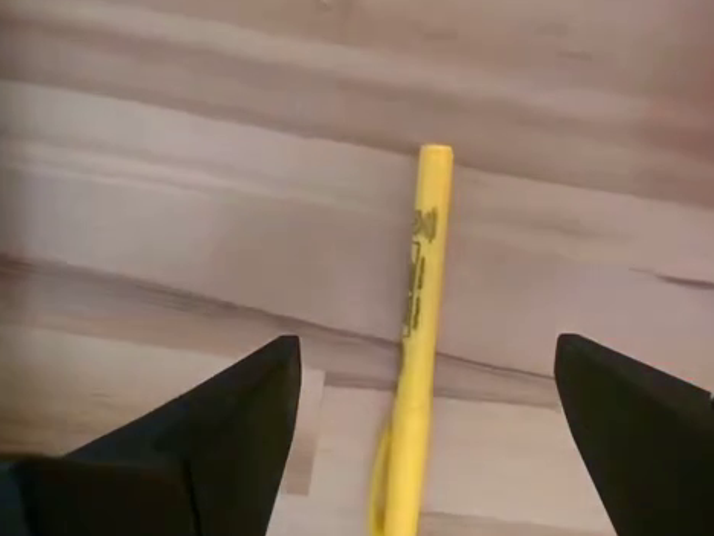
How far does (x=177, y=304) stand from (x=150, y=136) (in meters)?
0.048

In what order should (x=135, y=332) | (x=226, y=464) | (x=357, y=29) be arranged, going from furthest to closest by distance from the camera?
(x=135, y=332) → (x=357, y=29) → (x=226, y=464)

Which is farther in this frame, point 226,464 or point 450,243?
point 450,243

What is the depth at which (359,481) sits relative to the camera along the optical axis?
0.163 m

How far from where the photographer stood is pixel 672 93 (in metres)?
0.130

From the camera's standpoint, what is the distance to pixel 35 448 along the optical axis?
16.3cm

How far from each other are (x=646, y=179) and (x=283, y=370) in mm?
115

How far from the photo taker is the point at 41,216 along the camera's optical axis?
0.144m

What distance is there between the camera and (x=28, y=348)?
0.154 metres

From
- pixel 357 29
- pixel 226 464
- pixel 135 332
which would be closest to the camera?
pixel 226 464

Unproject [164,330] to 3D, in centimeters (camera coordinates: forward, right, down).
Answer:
(15.2, -5.8, 1.9)

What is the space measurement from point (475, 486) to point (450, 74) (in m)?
0.130

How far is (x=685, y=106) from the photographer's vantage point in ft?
0.430

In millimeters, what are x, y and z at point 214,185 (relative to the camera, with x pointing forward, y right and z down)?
(140, -39, -23)

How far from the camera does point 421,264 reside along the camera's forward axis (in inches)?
5.52

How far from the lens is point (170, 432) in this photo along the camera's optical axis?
6.5 cm

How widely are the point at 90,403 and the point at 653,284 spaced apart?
0.178 meters

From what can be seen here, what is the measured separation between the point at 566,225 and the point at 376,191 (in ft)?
0.185

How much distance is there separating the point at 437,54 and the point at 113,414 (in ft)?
0.475

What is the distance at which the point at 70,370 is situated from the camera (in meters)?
0.156

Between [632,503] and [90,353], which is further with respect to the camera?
[90,353]

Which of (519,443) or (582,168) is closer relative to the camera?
(582,168)

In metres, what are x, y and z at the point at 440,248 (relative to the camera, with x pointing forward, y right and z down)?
(0.140, 0.024, -0.006)
